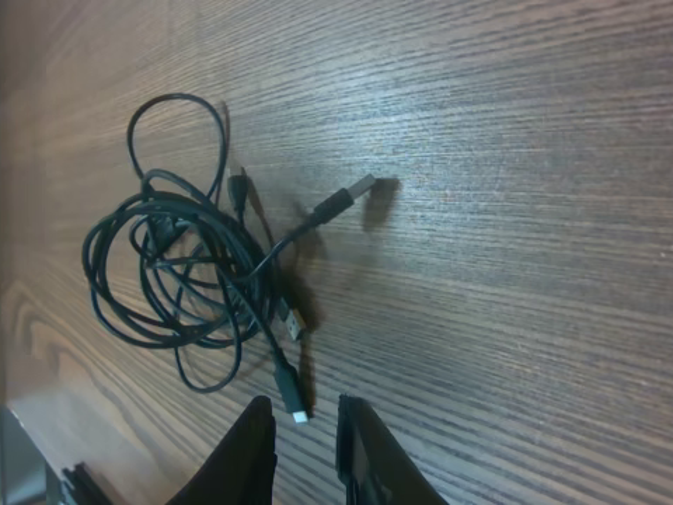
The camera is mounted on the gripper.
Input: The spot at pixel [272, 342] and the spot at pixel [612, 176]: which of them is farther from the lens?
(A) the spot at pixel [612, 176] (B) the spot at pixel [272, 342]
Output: (B) the spot at pixel [272, 342]
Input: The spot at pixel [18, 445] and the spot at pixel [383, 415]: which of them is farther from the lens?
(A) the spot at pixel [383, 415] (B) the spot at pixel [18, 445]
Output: (B) the spot at pixel [18, 445]
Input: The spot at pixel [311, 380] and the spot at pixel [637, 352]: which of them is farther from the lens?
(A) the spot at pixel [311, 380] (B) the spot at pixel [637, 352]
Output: (A) the spot at pixel [311, 380]
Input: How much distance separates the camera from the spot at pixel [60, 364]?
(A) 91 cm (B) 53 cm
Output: (B) 53 cm
